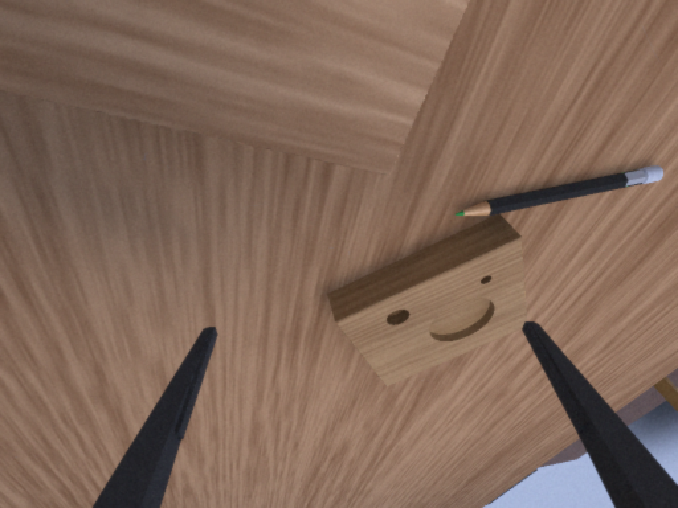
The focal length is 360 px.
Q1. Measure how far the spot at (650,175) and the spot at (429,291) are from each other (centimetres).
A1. 12.1

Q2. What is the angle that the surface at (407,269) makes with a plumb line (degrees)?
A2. 0

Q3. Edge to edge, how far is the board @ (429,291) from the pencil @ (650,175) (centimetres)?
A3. 0.4

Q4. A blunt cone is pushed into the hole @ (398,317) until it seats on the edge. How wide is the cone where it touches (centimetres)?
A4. 1.2

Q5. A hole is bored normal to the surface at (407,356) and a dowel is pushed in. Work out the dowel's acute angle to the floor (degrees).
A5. 90

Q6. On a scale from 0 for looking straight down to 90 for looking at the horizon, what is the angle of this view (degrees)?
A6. 44

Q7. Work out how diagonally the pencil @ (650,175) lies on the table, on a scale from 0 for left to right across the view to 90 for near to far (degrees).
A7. 5

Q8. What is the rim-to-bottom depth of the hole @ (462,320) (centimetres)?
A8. 0.5

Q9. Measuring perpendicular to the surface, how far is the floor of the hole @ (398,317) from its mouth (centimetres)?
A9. 0.6

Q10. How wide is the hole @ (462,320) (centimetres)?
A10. 3.8

